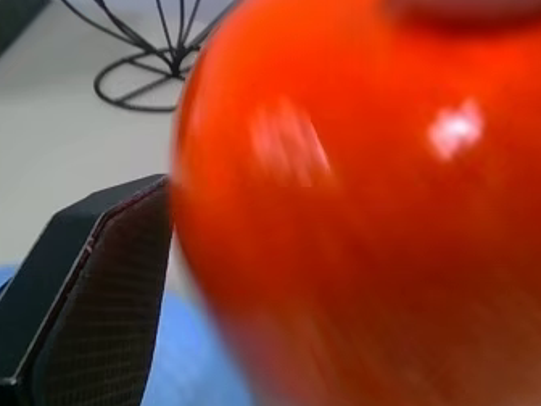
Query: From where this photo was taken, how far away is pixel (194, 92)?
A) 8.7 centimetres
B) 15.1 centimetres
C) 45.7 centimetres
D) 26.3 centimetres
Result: A
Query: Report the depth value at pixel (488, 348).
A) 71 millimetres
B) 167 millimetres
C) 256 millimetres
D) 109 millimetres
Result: A
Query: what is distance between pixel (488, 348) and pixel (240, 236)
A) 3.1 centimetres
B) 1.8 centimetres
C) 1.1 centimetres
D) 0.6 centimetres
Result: A
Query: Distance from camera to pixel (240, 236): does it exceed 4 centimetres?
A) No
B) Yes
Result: B
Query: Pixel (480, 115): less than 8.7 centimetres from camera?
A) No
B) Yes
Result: B
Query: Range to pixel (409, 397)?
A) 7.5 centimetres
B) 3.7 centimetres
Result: A
